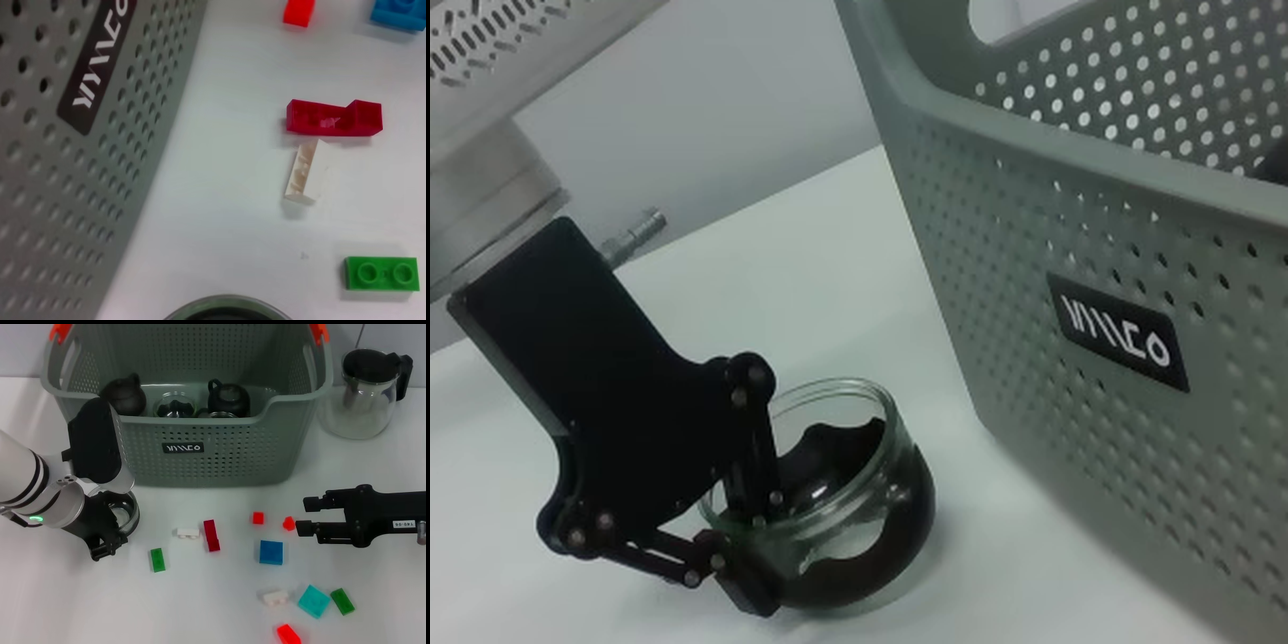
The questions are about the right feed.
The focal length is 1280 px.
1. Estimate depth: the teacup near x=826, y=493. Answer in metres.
0.433 metres
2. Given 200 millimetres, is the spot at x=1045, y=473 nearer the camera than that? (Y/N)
N
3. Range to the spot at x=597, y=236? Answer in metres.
0.822 metres
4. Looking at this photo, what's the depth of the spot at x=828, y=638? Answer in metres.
0.424 metres
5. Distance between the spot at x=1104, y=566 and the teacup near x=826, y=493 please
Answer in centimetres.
9.3 centimetres
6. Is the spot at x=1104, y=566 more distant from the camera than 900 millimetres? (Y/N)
N
